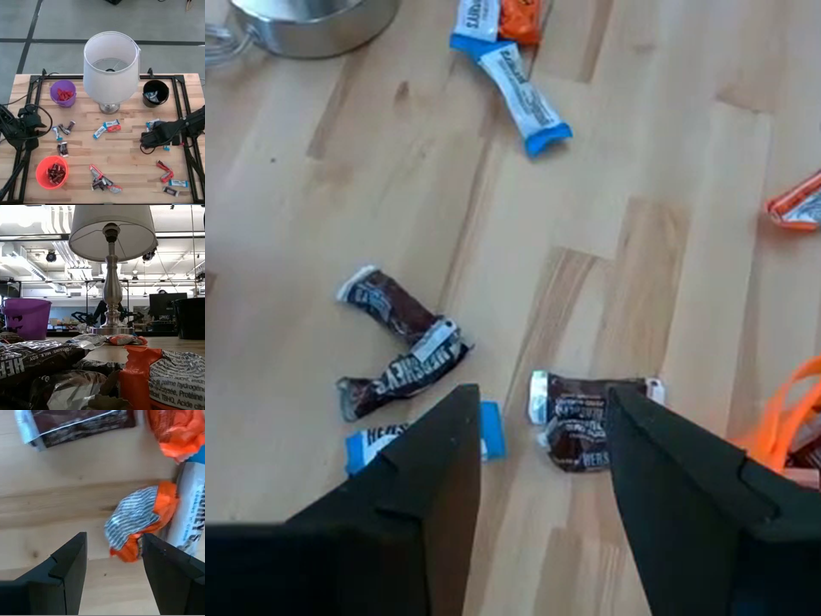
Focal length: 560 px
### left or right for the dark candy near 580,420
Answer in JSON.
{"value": "right"}

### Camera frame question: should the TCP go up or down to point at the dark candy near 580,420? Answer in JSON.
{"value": "down"}

